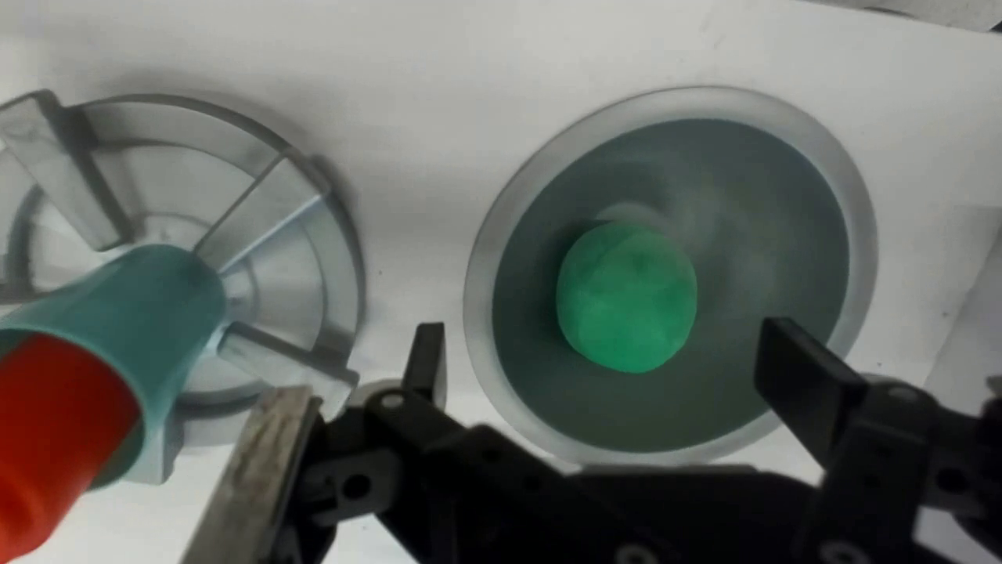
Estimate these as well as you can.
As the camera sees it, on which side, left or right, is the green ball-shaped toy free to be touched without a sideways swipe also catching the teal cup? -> right
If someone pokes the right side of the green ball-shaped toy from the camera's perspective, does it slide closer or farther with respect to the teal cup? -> closer
